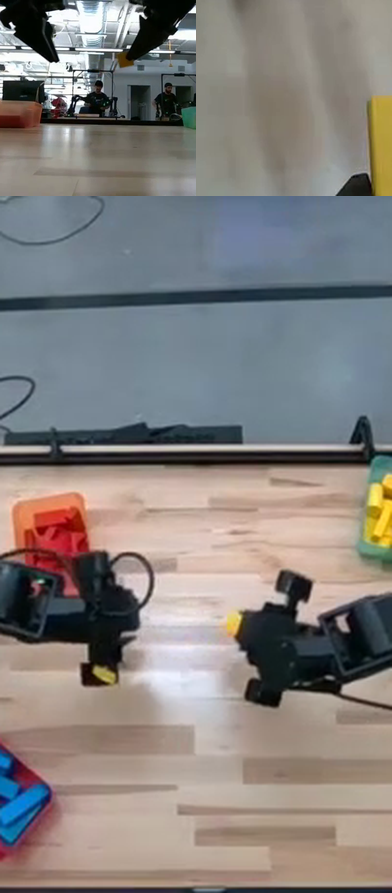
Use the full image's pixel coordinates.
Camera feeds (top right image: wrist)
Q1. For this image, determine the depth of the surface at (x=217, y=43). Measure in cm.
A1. 29.2

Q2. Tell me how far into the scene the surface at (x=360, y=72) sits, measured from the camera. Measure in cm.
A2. 29.3

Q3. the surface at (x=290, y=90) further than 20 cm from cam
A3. yes

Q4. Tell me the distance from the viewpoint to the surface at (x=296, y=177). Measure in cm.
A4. 25.6

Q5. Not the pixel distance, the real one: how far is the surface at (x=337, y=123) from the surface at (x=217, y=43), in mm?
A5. 95

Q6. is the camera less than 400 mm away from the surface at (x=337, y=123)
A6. yes

